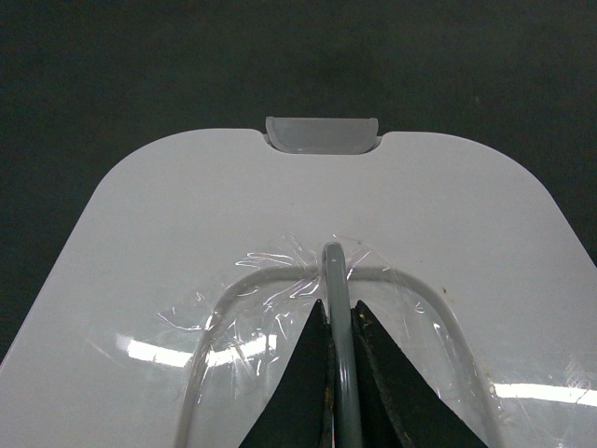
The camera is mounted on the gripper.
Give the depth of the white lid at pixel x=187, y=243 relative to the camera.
Its depth is about 15.3 cm.
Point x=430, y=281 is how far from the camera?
Its depth is about 13.9 cm.
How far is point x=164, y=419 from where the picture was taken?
Roughly 11.1 cm from the viewpoint.
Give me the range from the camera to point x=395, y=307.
13.4 cm or so.
